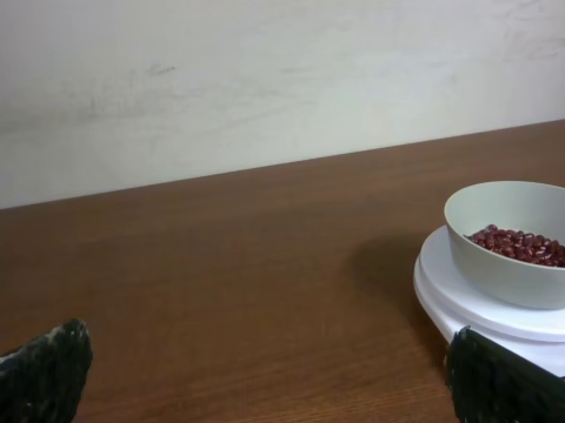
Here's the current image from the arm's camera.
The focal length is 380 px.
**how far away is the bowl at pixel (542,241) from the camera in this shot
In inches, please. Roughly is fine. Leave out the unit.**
12

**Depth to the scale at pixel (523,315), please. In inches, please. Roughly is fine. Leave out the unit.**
10

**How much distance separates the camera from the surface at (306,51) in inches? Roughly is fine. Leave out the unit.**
22

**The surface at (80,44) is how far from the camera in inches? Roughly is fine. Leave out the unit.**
20

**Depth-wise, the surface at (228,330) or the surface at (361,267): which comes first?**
surface at (228,330)

